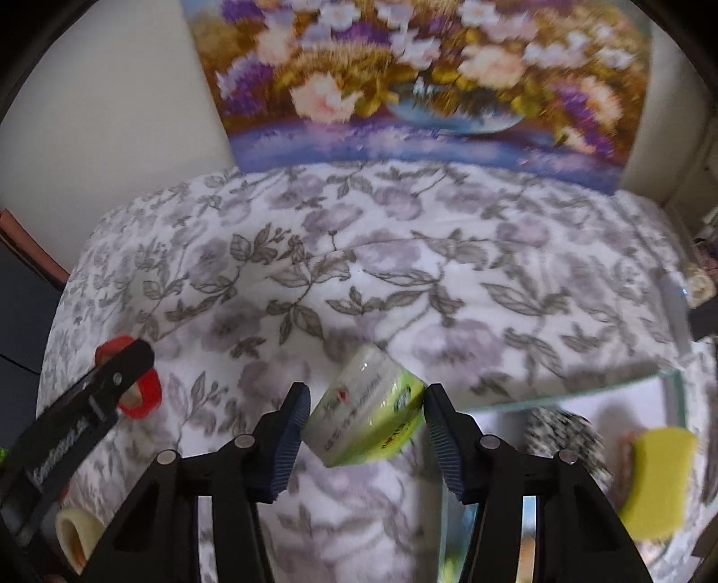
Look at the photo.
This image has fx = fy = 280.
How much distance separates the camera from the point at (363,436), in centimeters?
9.3 cm

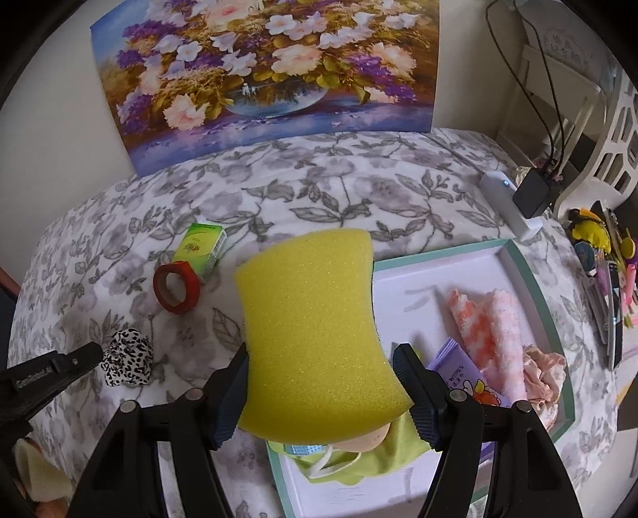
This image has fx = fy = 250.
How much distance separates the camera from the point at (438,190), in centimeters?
30.1 cm

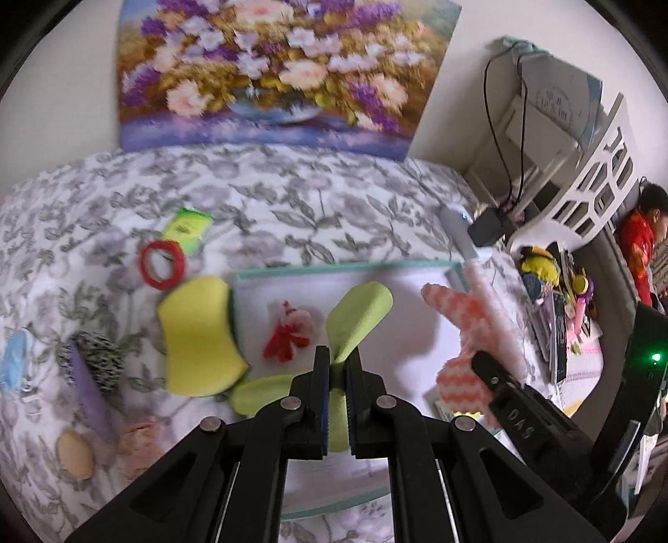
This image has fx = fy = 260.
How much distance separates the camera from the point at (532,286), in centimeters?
39.6 cm

